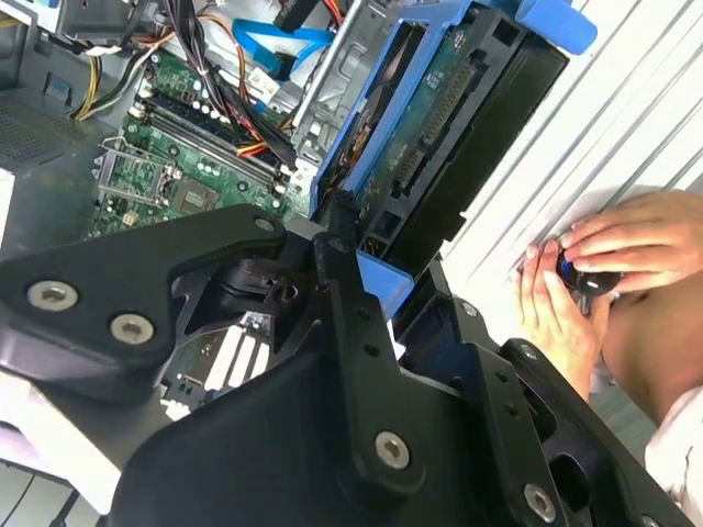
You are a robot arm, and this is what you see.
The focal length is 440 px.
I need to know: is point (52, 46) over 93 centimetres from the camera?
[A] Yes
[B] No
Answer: B
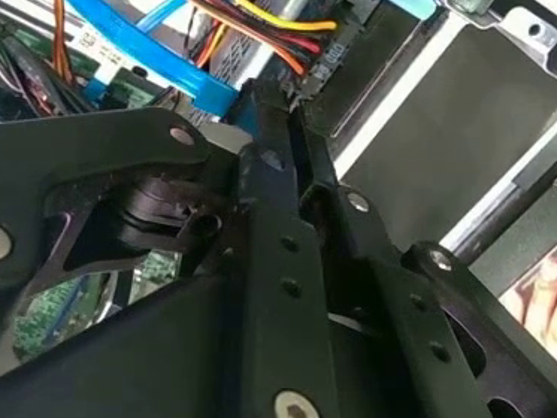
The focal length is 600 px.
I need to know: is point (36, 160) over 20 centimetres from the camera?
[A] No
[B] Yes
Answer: A
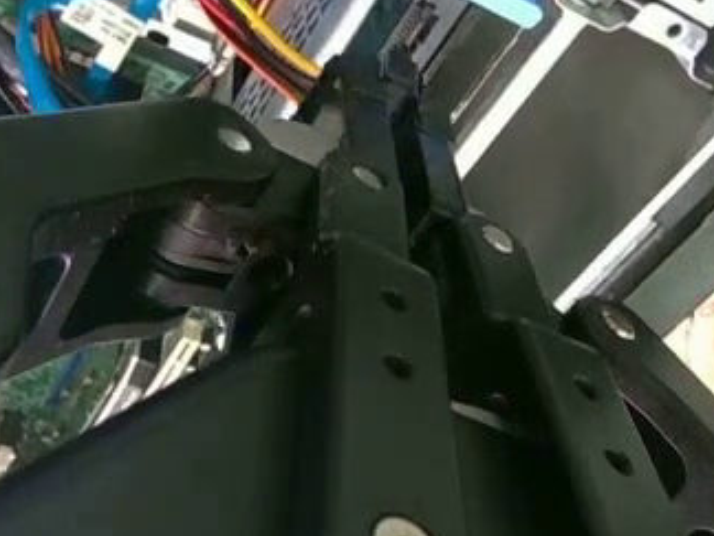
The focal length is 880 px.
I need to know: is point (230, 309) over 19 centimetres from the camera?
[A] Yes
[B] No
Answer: B
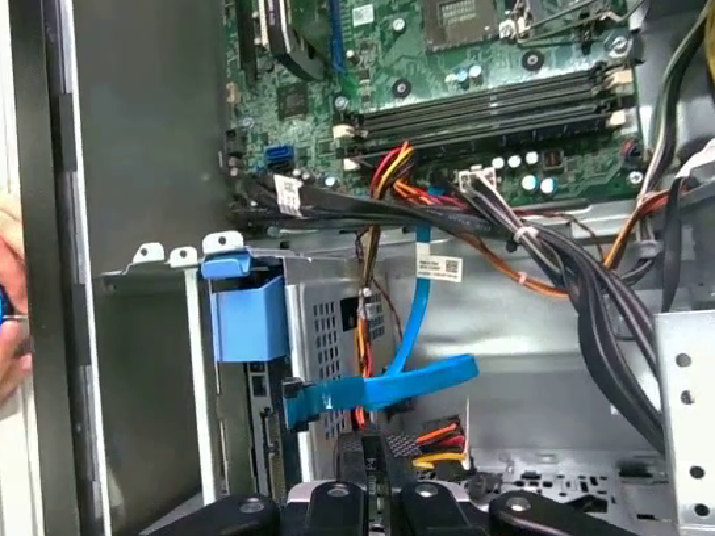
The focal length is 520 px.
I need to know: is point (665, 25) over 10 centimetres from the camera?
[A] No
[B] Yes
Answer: B
